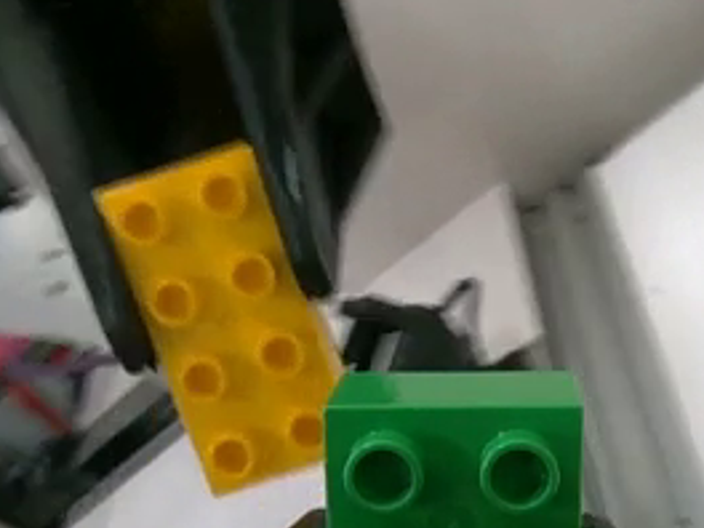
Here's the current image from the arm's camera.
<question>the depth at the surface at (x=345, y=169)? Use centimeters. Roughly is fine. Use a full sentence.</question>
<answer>The surface at (x=345, y=169) is at a depth of 25 centimeters.</answer>
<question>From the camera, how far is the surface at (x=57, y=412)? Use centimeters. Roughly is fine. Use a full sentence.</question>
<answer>Along the camera's viewing axis, the surface at (x=57, y=412) is 129 centimeters out.</answer>
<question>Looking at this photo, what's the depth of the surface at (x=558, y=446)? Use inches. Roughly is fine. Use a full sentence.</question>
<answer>The camera sees the surface at (x=558, y=446) at a depth of 5 inches.</answer>
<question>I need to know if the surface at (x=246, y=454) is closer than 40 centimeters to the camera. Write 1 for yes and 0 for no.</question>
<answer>1</answer>
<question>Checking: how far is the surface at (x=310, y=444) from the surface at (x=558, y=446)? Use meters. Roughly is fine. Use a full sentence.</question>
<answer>The 3D distance between the surface at (x=310, y=444) and the surface at (x=558, y=446) comes to 0.10 meters.</answer>
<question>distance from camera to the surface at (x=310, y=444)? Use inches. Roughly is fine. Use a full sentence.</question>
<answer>The distance from the camera to the surface at (x=310, y=444) is 8 inches.</answer>
